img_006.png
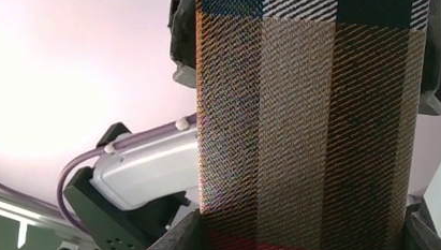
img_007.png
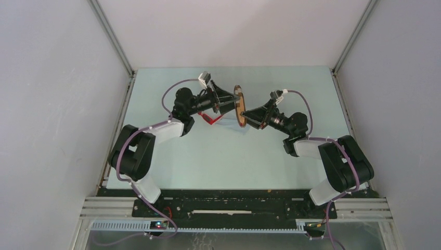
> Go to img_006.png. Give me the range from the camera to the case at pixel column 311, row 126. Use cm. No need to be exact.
11 cm
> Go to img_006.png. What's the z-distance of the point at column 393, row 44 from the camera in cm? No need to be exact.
10 cm
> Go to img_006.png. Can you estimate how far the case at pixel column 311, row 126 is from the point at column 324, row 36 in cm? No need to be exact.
2 cm
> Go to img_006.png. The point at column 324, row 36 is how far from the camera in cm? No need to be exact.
10 cm
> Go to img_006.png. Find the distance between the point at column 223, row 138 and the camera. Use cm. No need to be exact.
12 cm
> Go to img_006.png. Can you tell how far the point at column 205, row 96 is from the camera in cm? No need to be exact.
12 cm
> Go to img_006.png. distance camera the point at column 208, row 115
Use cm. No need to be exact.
12 cm
